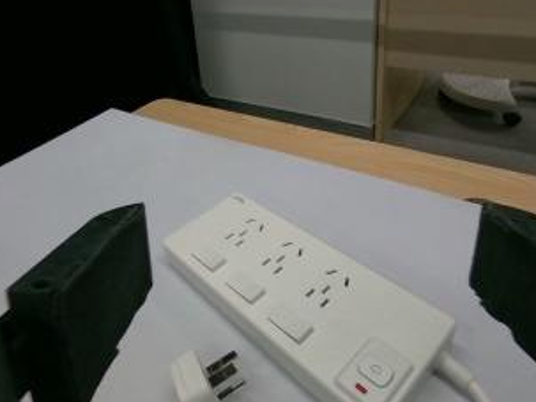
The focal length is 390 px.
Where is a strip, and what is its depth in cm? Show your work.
Position in the image: (301, 293)
Edges: (295, 378), (362, 265)
Size in pixels = sqrt((362 - 295)^2 + (378 - 265)^2) = 131 px
Real size ≈ 8.9 cm
Distance from the camera = focal length * real size / size in pixels = 390 * 8.9 / 131 = 26.5 cm
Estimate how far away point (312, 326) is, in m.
0.241
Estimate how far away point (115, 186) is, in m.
0.441
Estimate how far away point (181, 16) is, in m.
1.352
